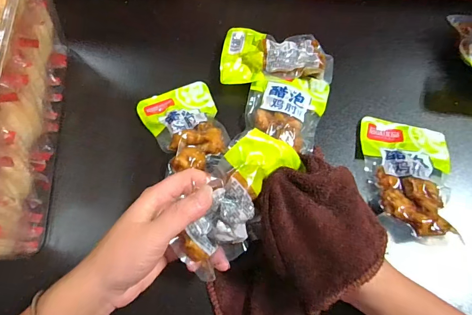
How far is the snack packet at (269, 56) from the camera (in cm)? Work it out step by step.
Opposite edges: (219, 60), (333, 60)
True size ~ 12.7 cm
Size in the image = 333 - 219 = 114 px
Focal length ~ 330 px
Distance from the camera = focal length * true size / size in the image = 330 * 12.7 / 114 = 36.8 cm
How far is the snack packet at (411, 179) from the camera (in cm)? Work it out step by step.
Opposite edges: (362, 118), (462, 242)
True size ~ 15.0 cm
Size in the image = sqrt((462 - 362)**2 + (242 - 118)**2) = 159 px
Distance from the camera = focal length * true size / size in the image = 330 * 15.0 / 159 = 31.1 cm
